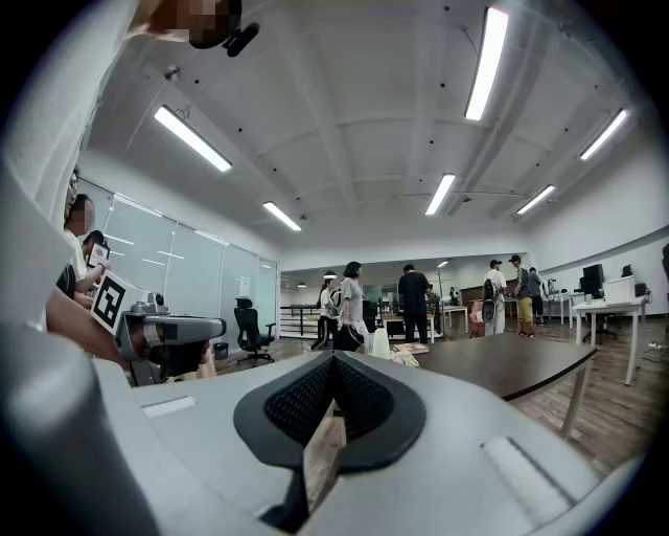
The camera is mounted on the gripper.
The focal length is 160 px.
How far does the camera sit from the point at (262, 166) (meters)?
Depth: 2.61 meters.

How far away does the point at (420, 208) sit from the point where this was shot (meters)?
The point at (420, 208) sits about 3.99 meters away.

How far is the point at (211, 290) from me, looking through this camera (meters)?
It's 2.56 meters away.

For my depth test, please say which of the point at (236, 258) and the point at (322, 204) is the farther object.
It's the point at (322, 204).

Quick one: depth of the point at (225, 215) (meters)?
3.03 meters or so.

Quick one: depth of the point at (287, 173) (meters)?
Somewhere near 2.93 meters.

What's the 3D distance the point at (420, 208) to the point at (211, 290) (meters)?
My estimate is 5.41 meters.

